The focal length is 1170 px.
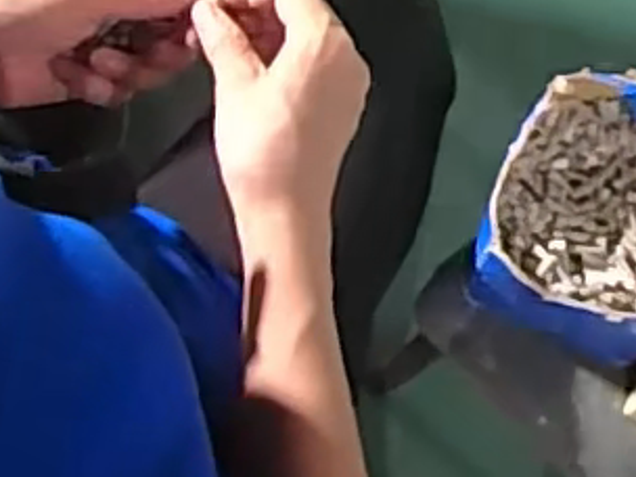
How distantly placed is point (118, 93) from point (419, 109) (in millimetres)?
314

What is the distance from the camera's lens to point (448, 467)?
3.936 ft

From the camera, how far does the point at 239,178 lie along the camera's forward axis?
0.49 meters

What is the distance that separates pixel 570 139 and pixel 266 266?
1.125 ft

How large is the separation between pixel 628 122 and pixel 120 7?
0.37 metres

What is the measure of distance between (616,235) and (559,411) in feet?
0.43

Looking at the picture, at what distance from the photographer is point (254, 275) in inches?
19.08

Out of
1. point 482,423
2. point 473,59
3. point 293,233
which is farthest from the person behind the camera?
point 473,59

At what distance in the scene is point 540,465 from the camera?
1.17 metres

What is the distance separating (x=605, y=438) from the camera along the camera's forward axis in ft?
2.58

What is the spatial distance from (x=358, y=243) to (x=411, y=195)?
56 millimetres

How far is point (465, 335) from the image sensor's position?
807 mm

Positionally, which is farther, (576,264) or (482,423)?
(482,423)

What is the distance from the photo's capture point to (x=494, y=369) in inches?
31.70

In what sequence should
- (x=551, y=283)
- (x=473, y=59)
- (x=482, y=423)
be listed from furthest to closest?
1. (x=473, y=59)
2. (x=482, y=423)
3. (x=551, y=283)

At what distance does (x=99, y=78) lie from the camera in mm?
534

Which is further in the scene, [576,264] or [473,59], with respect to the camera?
[473,59]

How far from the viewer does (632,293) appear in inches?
28.72

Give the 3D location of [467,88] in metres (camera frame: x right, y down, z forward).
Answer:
(0.165, -0.165, 1.289)

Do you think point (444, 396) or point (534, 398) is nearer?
point (534, 398)

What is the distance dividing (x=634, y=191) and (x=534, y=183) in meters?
0.07

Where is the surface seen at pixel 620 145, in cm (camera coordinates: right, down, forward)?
(19.8, -6.1, 76.4)

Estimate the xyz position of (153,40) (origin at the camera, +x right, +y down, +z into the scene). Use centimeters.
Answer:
(-7.5, -9.0, 53.7)
